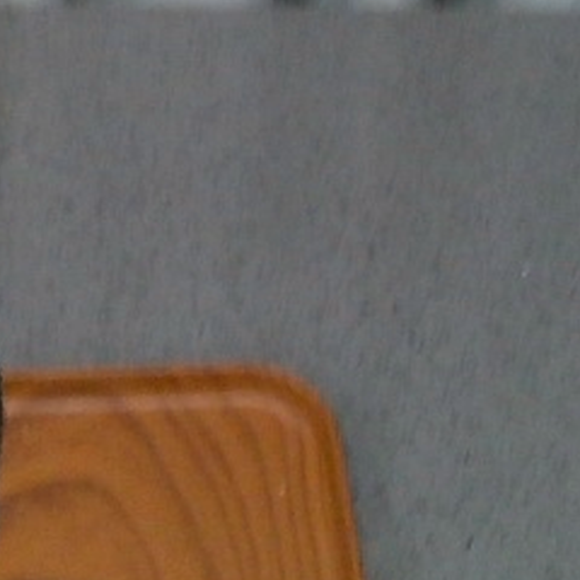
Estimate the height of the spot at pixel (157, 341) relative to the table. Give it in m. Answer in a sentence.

Relative to the table, the height of the spot at pixel (157, 341) is 0.000 metres.

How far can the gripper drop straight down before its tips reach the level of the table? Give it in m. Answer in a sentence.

The tool tip's height over the table is 0.219 metres.

